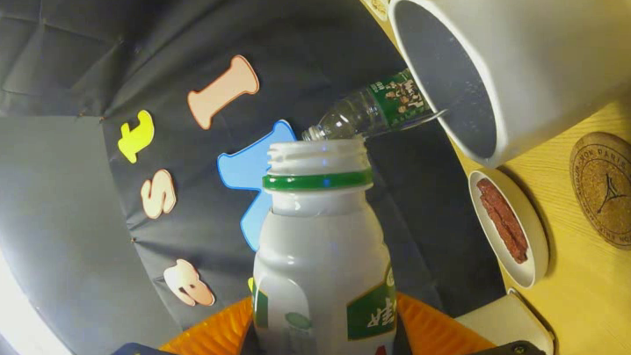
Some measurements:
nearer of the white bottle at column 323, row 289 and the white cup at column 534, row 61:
The white cup
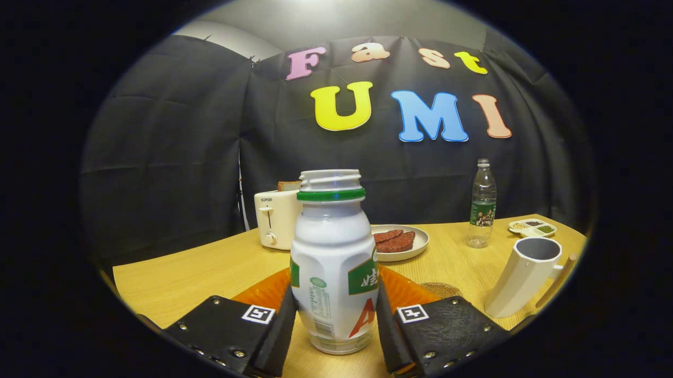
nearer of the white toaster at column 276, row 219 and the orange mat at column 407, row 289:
The orange mat
